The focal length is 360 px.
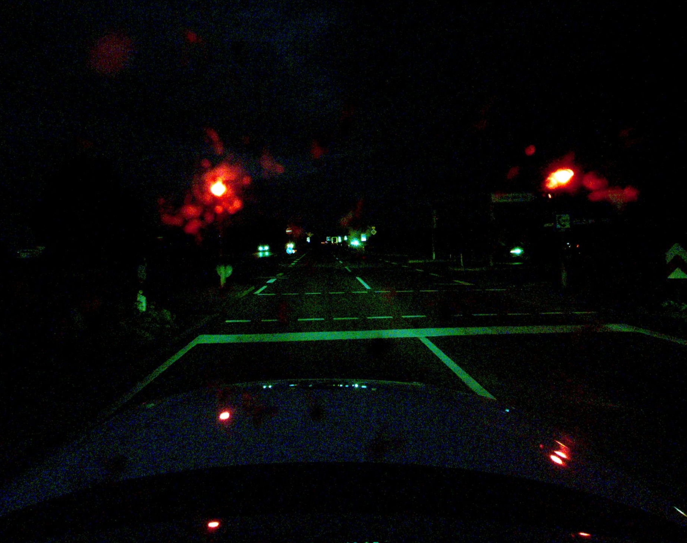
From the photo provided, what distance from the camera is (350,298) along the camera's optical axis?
9.84m

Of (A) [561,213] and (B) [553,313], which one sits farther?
(A) [561,213]

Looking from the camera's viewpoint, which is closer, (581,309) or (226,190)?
(581,309)

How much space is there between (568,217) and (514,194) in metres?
8.16

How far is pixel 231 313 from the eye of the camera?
313 inches

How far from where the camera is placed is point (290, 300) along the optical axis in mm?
9653

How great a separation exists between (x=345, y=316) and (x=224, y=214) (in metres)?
6.02

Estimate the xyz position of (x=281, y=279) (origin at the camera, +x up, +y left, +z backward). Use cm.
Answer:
(-35, 269, -1532)

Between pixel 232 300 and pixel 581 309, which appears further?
pixel 232 300

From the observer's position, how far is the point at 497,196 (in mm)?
19209

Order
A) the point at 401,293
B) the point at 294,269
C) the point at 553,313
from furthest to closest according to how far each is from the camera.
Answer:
the point at 294,269 → the point at 401,293 → the point at 553,313

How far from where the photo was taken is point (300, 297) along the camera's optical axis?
10.2 metres

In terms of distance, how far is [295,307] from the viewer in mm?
8600

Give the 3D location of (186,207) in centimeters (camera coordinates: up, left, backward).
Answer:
(636, 1598, -3513)

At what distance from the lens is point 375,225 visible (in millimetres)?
47119

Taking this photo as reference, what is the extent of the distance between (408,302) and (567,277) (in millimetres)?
8679

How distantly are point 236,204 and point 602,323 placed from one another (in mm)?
9806

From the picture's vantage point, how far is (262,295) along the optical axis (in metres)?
10.6

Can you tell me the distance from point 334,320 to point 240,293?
4472 millimetres

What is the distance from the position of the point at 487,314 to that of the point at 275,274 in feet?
39.7

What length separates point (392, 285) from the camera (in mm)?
12797

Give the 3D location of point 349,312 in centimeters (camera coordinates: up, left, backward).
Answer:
(-86, -9, -795)

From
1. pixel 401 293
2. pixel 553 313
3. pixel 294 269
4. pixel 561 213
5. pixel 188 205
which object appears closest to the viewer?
pixel 553 313
